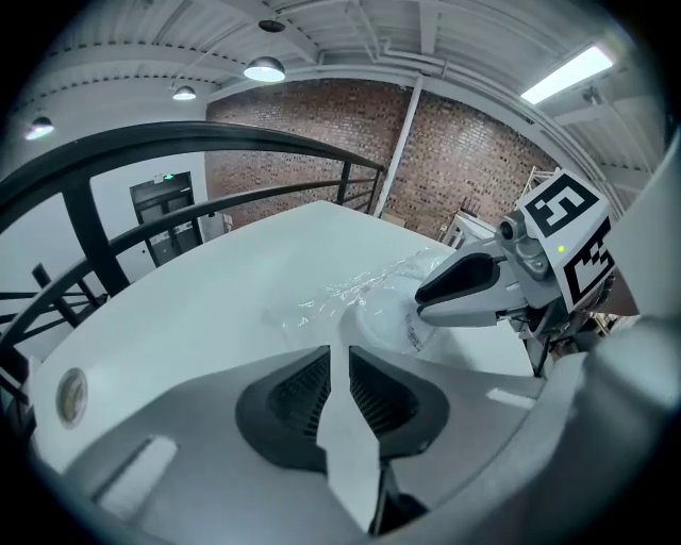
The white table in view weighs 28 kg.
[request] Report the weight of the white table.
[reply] The white table weighs 28 kg.
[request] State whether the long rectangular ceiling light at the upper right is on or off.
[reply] The long rectangular ceiling light is on.
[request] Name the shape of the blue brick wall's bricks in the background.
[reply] The bricks are reddish-brown, not blue, and rectangular
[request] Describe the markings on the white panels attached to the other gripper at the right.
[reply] Black and white square fiducial-style patterns
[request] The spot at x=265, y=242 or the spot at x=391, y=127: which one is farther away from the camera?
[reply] the spot at x=391, y=127
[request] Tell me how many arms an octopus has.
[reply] An octopus has eight arms.
